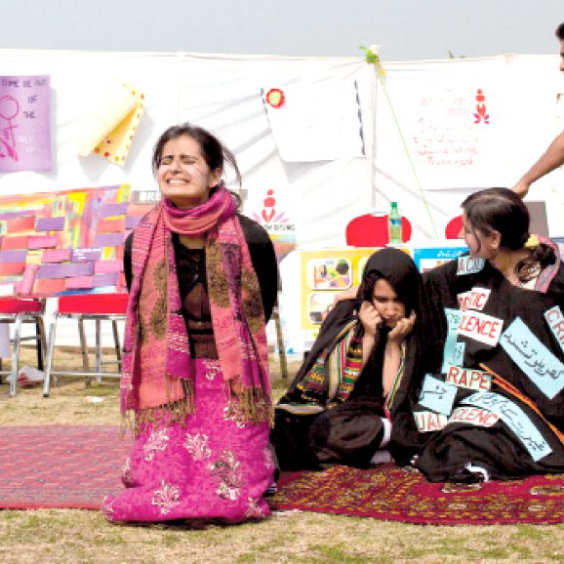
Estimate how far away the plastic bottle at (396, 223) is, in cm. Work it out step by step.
Opposite edges: (394, 201), (395, 245)
Real size ≈ 25.6 cm
Apparent size = √((395 - 394)² + (245 - 201)²) = 44 px
Focal length ≈ 1140 px
Distance = focal length · real size / apparent size = 1140 · 25.6 / 44 = 663.3 cm
